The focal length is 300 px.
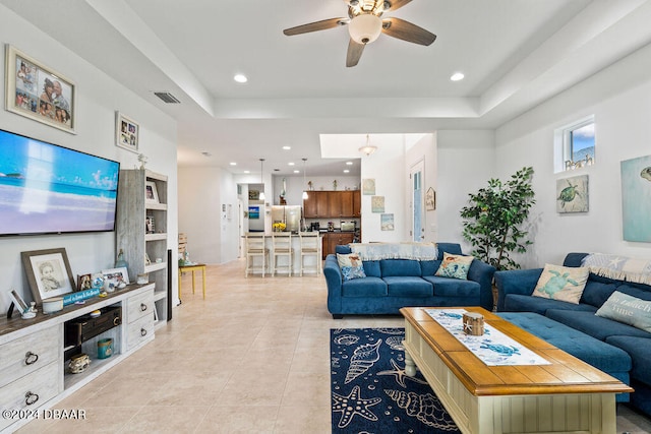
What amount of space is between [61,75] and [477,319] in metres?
3.80

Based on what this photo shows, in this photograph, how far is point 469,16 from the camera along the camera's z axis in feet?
8.96

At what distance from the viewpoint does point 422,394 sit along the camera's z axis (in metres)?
2.15

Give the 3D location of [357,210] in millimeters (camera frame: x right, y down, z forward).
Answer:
(1076, -205, 10156)

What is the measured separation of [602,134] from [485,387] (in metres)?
3.25

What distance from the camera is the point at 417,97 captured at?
4531 mm

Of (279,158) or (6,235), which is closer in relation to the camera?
(6,235)

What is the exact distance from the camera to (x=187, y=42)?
305cm

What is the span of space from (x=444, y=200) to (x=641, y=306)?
3.06m

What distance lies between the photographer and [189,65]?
3.51 meters

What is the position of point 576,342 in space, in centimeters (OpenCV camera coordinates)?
(169, 84, 204)

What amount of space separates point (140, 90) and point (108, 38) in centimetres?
106

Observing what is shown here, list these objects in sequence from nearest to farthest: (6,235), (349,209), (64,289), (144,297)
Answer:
(6,235)
(64,289)
(144,297)
(349,209)

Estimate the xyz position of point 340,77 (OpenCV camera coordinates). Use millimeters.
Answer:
(189, -1784, 3873)

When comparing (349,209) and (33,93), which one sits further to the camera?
(349,209)

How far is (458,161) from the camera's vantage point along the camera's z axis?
17.0 ft

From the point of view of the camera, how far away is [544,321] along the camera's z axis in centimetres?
248

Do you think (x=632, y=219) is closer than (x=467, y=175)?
Yes

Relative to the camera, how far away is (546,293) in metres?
3.09

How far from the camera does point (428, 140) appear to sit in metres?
5.83

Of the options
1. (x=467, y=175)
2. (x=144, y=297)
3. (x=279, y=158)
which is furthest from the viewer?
(x=279, y=158)

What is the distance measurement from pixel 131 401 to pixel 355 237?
26.9 ft

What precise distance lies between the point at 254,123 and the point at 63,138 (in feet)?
8.36
